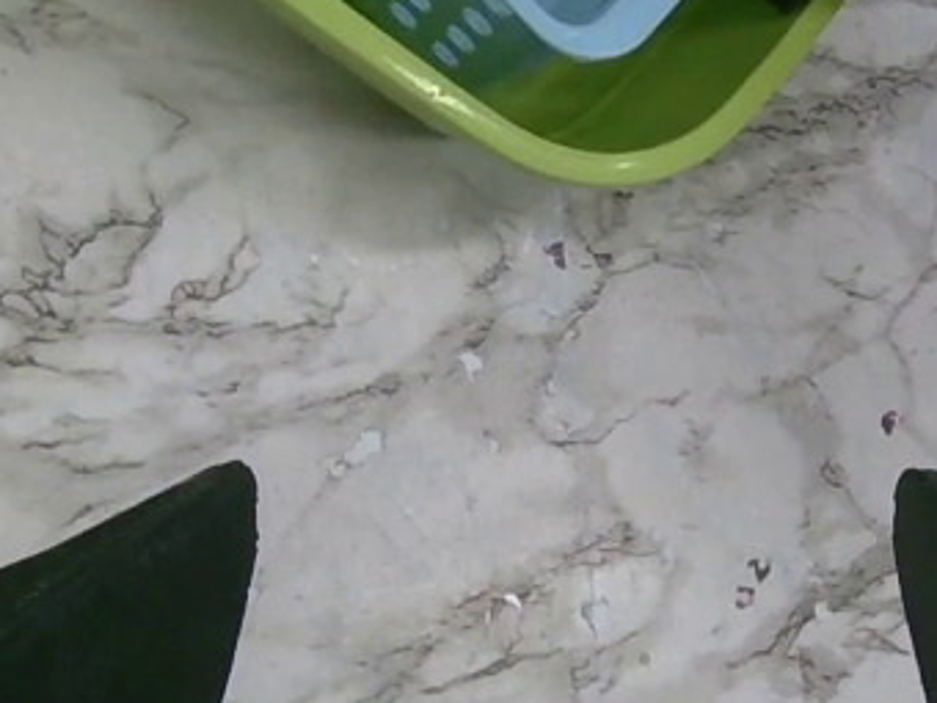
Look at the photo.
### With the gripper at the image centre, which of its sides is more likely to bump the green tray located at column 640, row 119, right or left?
Right.

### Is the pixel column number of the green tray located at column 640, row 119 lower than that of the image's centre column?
No.

